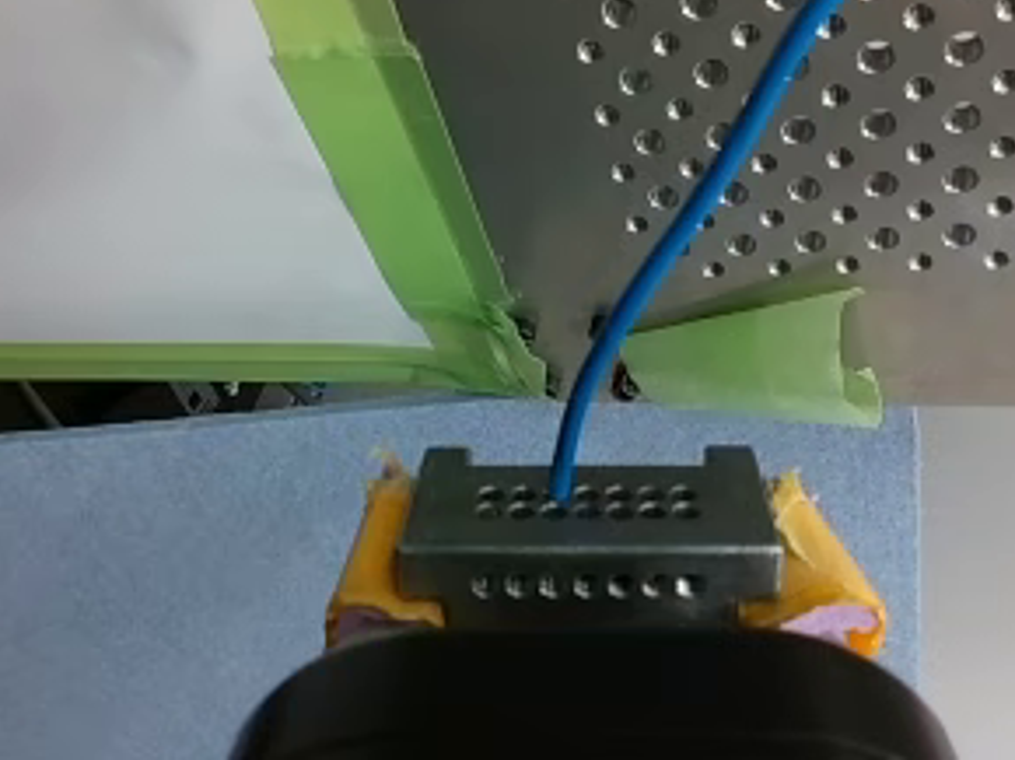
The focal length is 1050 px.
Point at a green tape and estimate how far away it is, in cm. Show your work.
Position in the image: (747, 362)
Edge pixels: (649, 395), (841, 360)
Size in the image = sqrt((841 - 649)^2 + (395 - 360)^2) = 195 px
Physical size: about 6.9 cm
Distance = focal length * physical size / size in the image = 1050 * 6.9 / 195 = 37.2 cm
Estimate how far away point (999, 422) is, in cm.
50.7
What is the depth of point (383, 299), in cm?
38.0
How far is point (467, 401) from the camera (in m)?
0.41
